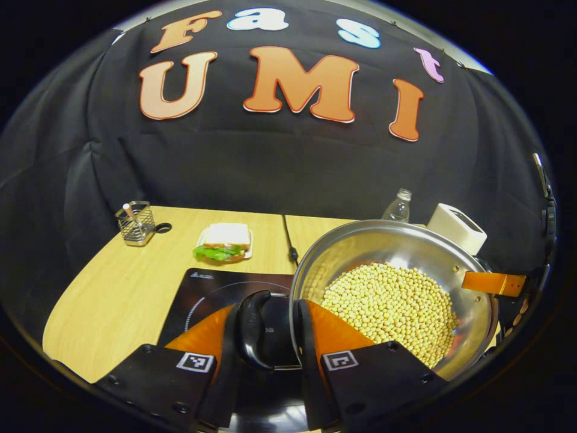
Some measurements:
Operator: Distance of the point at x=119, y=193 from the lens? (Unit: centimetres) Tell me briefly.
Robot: Roughly 55.5 cm from the viewpoint.
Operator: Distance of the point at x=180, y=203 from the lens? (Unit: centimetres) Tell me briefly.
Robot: Roughly 65.6 cm from the viewpoint.
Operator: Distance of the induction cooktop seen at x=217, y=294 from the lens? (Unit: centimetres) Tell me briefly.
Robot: Roughly 27.8 cm from the viewpoint.
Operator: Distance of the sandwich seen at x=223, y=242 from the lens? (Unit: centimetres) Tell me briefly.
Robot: Roughly 42.0 cm from the viewpoint.
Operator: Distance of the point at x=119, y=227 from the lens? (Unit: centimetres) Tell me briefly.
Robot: Roughly 35.7 cm from the viewpoint.
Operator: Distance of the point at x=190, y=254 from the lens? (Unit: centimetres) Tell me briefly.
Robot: Roughly 41.2 cm from the viewpoint.
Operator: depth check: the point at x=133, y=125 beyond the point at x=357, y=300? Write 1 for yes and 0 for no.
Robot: 1
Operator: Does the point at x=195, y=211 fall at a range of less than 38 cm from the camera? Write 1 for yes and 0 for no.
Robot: 0
